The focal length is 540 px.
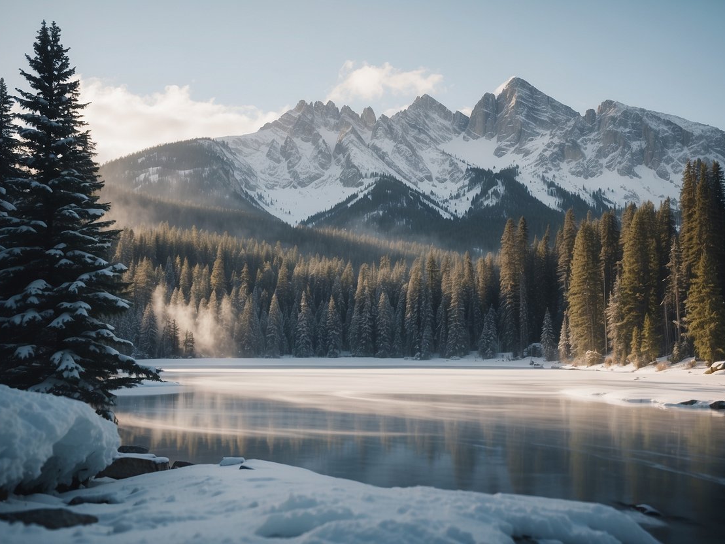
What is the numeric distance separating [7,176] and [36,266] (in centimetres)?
578

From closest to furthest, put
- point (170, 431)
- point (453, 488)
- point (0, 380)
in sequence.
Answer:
point (453, 488), point (0, 380), point (170, 431)

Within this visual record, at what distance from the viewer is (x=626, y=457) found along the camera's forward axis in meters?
16.6

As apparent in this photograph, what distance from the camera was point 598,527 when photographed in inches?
375

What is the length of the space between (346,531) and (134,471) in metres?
7.05

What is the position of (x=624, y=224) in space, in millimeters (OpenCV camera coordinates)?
(31479, -5688, 65453)

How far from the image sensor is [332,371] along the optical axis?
63.6 m

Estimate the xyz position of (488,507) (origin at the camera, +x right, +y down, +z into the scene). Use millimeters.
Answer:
(2279, 4249, 9817)

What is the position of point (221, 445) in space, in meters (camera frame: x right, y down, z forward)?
(-4.70, 5.78, 17.97)

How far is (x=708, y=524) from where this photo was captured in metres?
10.8

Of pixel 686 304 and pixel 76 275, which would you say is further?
pixel 686 304

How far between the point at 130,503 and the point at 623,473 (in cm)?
1245

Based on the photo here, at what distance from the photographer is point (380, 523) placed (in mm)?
8222

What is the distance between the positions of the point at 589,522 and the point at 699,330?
144ft

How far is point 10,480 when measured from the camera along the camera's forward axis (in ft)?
28.3

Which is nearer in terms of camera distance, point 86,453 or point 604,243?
point 86,453

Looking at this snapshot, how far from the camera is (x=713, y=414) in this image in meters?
25.9

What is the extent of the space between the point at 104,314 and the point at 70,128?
6.05 m

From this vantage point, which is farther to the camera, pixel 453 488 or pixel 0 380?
pixel 0 380

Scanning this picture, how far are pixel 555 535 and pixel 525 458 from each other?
745 cm

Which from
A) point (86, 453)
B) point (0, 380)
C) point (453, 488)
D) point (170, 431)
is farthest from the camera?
point (170, 431)

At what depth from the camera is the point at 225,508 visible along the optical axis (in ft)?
30.4

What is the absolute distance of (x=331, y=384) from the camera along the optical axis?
140ft
